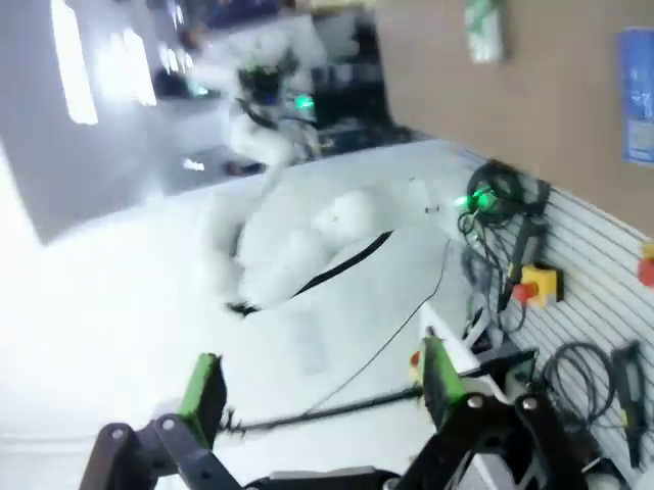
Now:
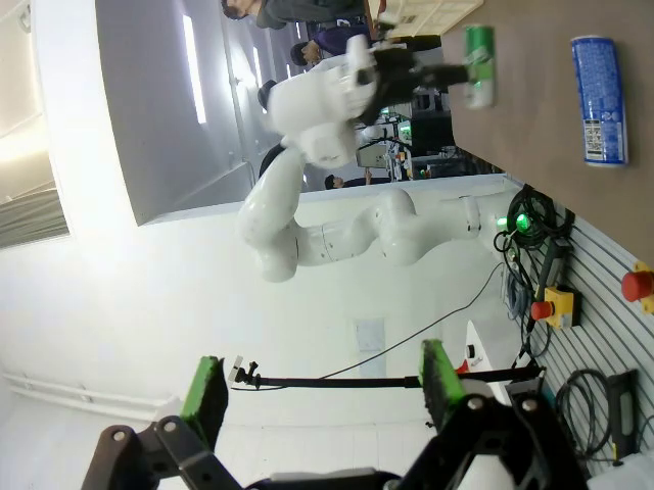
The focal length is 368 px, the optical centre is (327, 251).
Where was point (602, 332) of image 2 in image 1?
[591, 306]
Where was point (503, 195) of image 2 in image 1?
[457, 173]
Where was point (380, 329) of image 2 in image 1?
[314, 316]
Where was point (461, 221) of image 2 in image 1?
[417, 205]
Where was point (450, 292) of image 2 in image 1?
[380, 268]
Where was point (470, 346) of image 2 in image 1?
[429, 327]
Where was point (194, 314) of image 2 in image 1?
[118, 335]
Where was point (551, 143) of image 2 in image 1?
[552, 126]
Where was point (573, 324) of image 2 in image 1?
[557, 300]
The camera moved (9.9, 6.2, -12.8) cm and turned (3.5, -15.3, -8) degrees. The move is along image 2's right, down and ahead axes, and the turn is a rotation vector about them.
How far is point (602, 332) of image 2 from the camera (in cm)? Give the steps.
In image 1: (591, 306)
Lens distortion: too large to triangulate
Depth by eye: about 53.2 cm
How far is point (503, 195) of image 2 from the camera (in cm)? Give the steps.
In image 1: (457, 173)
Lens distortion: too large to triangulate
Depth by eye: about 89.0 cm
